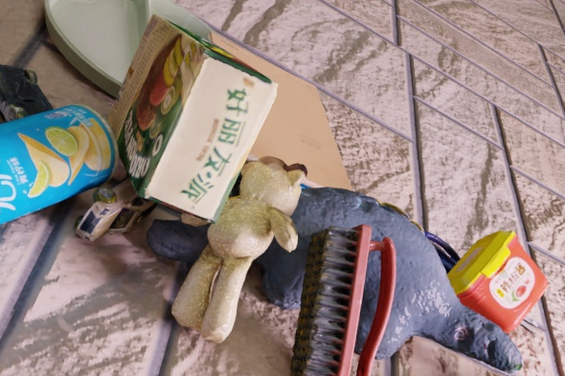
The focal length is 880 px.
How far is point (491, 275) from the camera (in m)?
0.956
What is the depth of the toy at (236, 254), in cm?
68.7
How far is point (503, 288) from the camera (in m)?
0.865
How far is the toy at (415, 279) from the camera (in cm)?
78.6
